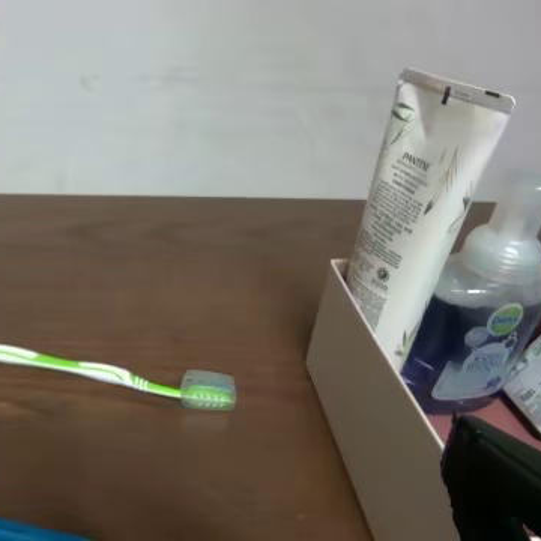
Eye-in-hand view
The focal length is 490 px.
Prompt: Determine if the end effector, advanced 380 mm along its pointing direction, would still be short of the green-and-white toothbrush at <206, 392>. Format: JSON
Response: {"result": false}

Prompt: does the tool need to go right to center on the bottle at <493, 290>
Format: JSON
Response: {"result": true}

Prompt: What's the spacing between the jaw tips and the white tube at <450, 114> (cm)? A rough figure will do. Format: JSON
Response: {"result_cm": 22}

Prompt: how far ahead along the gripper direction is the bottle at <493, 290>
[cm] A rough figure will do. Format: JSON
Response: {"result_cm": 18}

